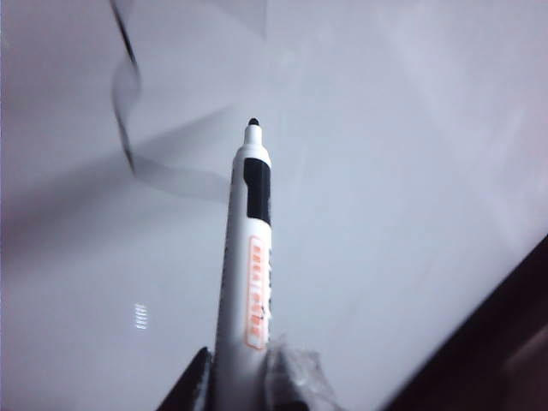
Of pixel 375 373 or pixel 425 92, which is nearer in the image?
pixel 425 92

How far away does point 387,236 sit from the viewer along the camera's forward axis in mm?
242

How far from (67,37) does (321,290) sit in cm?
21.4

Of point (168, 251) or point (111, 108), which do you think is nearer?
point (111, 108)

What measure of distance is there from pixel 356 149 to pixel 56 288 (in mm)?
265

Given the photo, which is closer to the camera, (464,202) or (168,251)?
(464,202)

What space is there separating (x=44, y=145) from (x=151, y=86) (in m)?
0.082

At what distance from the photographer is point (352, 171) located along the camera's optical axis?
8.43 inches

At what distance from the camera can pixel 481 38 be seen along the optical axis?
0.536 ft

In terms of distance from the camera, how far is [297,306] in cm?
29.5

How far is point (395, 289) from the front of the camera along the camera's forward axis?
272mm

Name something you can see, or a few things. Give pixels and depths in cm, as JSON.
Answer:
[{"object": "curved black stroke", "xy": [123, 95], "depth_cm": 19.8}, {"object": "whiteboard", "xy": [385, 170], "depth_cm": 21.2}, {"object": "marker pen", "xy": [248, 258], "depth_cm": 10.6}]

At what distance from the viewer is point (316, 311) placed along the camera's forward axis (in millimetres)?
295

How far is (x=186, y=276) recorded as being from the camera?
0.287m

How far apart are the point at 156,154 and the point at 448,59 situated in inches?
6.13

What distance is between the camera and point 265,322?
0.322 ft

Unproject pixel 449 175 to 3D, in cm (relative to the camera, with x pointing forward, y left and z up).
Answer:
(20.9, -9.1, 1.6)

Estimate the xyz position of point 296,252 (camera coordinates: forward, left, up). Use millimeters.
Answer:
(259, -12, -32)
